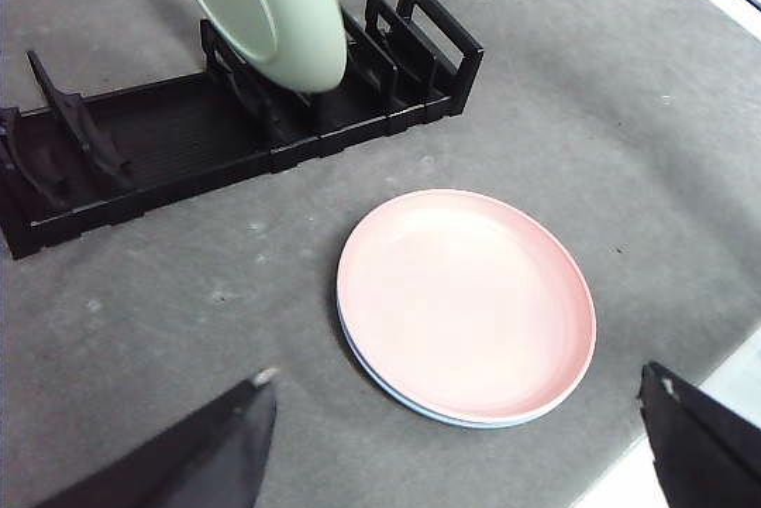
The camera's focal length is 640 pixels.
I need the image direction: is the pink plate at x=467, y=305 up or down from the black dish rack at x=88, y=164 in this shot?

down

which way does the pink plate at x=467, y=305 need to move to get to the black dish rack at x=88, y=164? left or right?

left

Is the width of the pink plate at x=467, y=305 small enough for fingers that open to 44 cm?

yes

